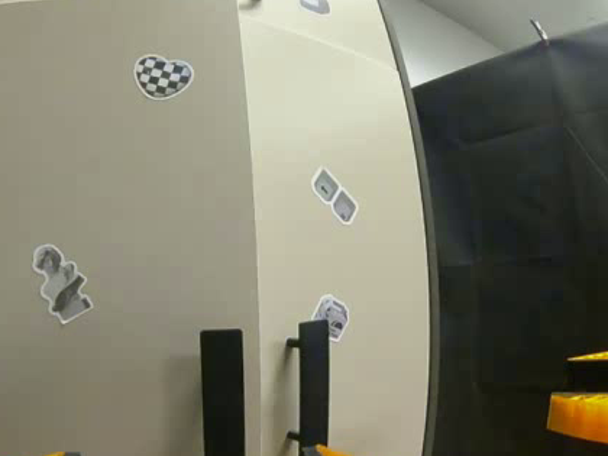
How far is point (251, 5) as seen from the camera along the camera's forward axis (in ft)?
1.62

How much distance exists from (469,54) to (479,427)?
2.46m

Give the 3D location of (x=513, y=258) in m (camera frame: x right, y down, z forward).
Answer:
(0.603, 0.090, 1.225)

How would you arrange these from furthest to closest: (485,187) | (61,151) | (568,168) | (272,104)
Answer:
(485,187) > (568,168) > (272,104) > (61,151)

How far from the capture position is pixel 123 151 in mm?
309

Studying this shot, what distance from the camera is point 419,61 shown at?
229.9 centimetres

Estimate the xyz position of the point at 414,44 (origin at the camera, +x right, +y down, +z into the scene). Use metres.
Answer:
(0.660, -1.126, 2.330)

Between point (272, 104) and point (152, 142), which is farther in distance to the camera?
point (272, 104)

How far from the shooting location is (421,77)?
2.26 m

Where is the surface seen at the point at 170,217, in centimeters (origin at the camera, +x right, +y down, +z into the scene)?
(-9.3, -0.8, 31.2)

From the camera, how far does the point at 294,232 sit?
45.4cm

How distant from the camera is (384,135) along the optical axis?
1.806 feet

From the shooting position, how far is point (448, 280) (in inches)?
53.77

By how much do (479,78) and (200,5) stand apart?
1.18 meters

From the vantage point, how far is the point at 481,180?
1307mm

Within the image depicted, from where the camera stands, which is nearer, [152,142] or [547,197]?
[152,142]

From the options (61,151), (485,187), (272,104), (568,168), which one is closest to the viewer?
(61,151)

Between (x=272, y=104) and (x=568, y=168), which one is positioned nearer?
(x=272, y=104)

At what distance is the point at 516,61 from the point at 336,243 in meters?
1.11

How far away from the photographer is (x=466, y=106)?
1.33m

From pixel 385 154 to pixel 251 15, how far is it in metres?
0.24

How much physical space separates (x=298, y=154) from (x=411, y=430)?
0.39 m

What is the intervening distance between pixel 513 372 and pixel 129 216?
4.018ft
